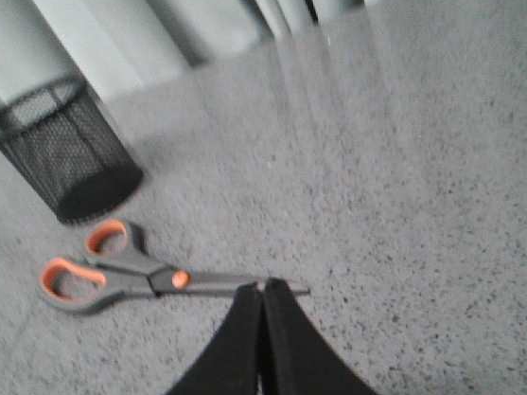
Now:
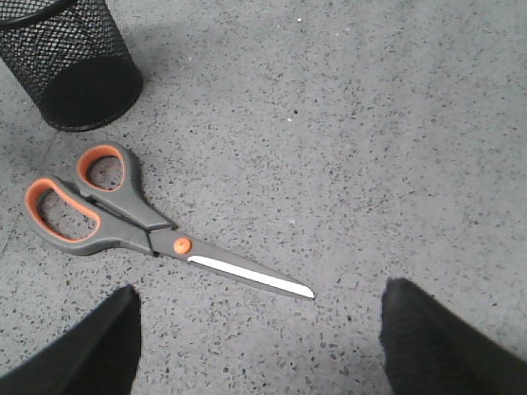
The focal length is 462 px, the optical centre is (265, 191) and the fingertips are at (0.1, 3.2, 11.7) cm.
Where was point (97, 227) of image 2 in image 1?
[104, 285]
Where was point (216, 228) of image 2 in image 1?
[212, 260]
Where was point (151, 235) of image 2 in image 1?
[152, 278]
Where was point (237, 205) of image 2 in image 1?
[229, 238]
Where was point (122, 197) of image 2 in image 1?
[125, 256]
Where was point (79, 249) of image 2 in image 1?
[88, 308]
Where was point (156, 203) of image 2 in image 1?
[157, 255]
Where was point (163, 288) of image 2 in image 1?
[166, 322]
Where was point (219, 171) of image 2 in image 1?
[212, 217]
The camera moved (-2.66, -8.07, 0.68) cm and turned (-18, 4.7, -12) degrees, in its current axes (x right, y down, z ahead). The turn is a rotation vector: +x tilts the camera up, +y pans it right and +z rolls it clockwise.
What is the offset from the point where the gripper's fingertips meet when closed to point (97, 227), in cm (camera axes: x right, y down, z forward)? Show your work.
Same point in image 1: (104, 285)
Lens distortion: small
Corrected for the turn = (104, 285) rotated by (18, -4.7, 12) degrees = (59, 99)
Disparity in y = 99 − 227 = -128 px
Pixels from centre = 99 − 191 = -92 px
Depth = (focal length × move down − pixels from centre × move ahead) ÷ disparity = (462 × (-8.07) − (-92) × 0.68) ÷ (-128) = (-3728.34 − (-62.56)) ÷ (-128) = -3665.78 ÷ (-128) = 28.6 cm
Right of the camera = (x − centre x) × depth ÷ focal length = (97 − 265) × 28.6 ÷ 462 = -10.4 cm
Down from the camera = (y − centre y) × depth ÷ focal length = (227 − 191) × 28.6 ÷ 462 = 2.2 cm
Offset = (right, down, depth) − fingertips = (-10.4, 2.2, 28.6) − (0.1, 3.2, 11.7) = (-10.5, -1.0, 16.9) cm
Would closing now pinch that exact spot? no
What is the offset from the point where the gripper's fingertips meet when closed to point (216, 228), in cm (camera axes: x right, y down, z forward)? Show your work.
Same point in image 1: (212, 260)
Lens distortion: small
Corrected for the turn = (212, 260) rotated by (18, -4.7, 12) degrees = (175, 98)
Disparity in y = 98 − 228 = -130 px
Pixels from centre = 98 − 191 = -93 px
Depth = (focal length × move down − pixels from centre × move ahead) ÷ disparity = (462 × (-8.07) − (-93) × 0.68) ÷ (-130) = (-3728.34 − (-63.24)) ÷ (-130) = -3665.1 ÷ (-130) = 28.2 cm
Right of the camera = (x − centre x) × depth ÷ focal length = (216 − 265) × 28.2 ÷ 462 = -3.0 cm
Down from the camera = (y − centre y) × depth ÷ focal length = (228 − 191) × 28.2 ÷ 462 = 2.3 cm
Offset = (right, down, depth) − fingertips = (-3.0, 2.3, 28.2) − (0.1, 3.2, 11.7) = (-3.1, -0.9, 16.5) cm
Would closing now pinch that exact spot? no
